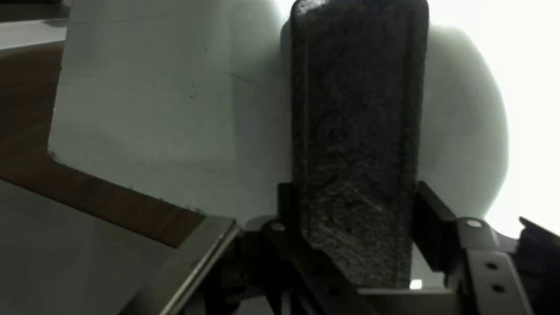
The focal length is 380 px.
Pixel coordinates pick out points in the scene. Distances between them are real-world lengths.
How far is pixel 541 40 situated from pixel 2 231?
0.427m

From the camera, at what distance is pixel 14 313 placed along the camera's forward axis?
291 mm

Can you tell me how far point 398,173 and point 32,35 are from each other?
97.2cm

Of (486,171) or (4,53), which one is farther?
(4,53)

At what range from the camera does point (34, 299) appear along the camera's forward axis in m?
0.306

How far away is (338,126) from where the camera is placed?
148mm

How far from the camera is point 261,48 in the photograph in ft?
0.562

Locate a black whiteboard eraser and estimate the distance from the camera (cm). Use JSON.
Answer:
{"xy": [358, 84], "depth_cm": 14.4}

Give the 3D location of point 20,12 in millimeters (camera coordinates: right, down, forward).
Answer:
(-669, -373, 1008)

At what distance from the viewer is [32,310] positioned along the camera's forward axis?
297 mm

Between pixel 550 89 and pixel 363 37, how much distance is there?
0.081 m

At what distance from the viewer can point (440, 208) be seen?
13.8 cm

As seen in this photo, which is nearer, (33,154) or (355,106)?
(355,106)

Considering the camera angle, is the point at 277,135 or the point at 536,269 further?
the point at 277,135

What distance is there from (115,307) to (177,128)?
0.212 metres

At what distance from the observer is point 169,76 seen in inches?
7.18

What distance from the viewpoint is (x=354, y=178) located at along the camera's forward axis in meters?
0.151

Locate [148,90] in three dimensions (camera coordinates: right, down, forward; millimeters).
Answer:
(-63, -32, 186)
